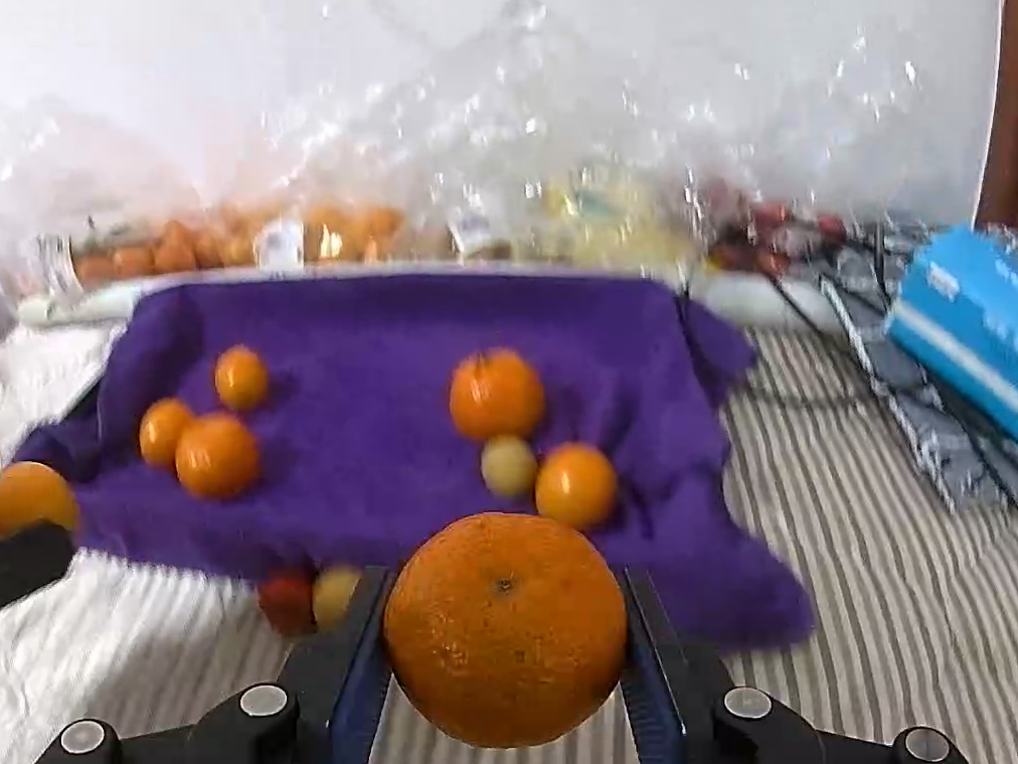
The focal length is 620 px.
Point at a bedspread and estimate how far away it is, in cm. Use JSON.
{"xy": [948, 699], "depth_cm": 17.4}
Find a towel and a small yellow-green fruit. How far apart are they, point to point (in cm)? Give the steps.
Towel: at (391, 337), depth ≈ 37.6 cm
Small yellow-green fruit: at (505, 463), depth ≈ 26.0 cm
Offset in the image plane ≈ 9.9 cm
Depth offset = 37.6 − 26.0 = 11.6 cm
Total distance = √(offset in the image plane² + depth offset²) = √(9.9² + 11.6²) = 15.3 cm
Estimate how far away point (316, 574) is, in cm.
22.5
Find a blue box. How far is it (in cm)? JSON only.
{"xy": [1016, 355], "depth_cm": 23.3}
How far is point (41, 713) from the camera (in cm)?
18.8
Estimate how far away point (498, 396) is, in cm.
27.7
